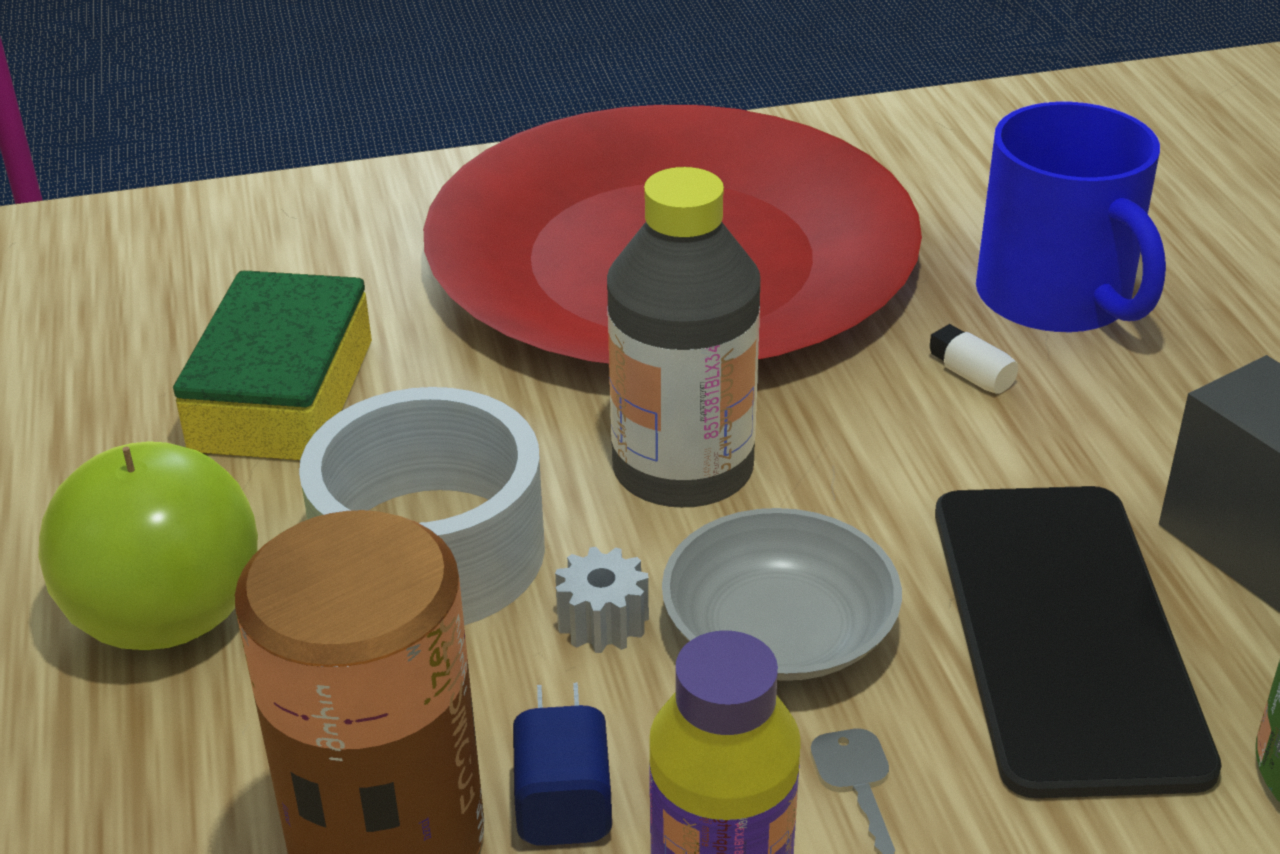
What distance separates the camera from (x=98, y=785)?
613 mm

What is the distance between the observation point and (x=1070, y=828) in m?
0.593

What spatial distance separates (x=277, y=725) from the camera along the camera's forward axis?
1.709 ft

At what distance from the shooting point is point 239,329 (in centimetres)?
76.9

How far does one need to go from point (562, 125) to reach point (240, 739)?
0.428m

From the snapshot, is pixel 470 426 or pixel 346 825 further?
pixel 470 426

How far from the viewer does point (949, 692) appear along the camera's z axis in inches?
25.29

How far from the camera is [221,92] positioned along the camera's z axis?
2.508 meters

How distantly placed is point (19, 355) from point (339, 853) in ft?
1.225

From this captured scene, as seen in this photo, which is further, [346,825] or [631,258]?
[631,258]

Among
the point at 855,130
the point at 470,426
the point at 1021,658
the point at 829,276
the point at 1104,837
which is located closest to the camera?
the point at 1104,837

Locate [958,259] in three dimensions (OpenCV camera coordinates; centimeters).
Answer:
(15.9, -8.3, 87.2)

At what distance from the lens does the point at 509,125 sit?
2.419 metres

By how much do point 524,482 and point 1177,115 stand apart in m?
0.512

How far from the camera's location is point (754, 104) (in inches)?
96.79

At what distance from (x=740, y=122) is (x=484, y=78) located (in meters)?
1.647

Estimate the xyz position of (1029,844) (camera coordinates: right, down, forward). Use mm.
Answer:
(131, 140, 587)

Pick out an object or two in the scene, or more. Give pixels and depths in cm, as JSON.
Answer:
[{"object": "key", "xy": [855, 774], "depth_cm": 60.8}]
